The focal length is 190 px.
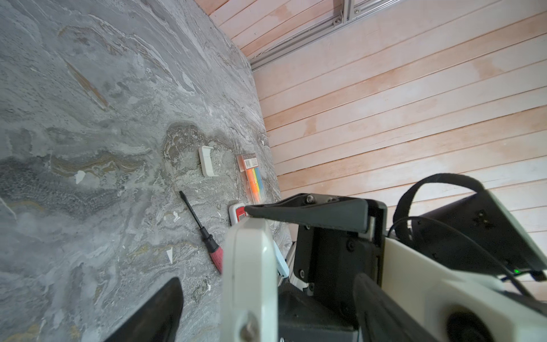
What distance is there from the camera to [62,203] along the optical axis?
170mm

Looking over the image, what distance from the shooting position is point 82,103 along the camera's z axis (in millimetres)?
200

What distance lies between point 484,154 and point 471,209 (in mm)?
725

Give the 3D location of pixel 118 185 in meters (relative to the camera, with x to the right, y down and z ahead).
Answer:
(-0.168, 0.009, 0.216)

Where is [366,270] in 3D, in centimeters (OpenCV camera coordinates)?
(6.6, 5.8, 12.7)

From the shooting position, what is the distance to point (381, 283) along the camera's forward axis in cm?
12.9

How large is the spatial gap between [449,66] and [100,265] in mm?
966

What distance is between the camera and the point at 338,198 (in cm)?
13.3

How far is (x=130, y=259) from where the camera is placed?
8.32 inches

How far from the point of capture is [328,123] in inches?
29.58

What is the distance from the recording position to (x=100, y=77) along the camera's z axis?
0.223m

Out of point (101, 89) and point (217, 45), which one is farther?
point (217, 45)

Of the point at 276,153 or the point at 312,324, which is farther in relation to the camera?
the point at 276,153

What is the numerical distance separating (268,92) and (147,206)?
0.695 meters

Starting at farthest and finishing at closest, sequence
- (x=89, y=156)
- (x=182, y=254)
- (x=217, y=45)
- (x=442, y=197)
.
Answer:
(x=442, y=197), (x=217, y=45), (x=182, y=254), (x=89, y=156)

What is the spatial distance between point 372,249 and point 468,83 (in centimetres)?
81.6

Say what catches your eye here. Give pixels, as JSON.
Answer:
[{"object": "white remote", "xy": [248, 266]}]

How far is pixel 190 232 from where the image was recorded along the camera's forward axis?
0.297 m
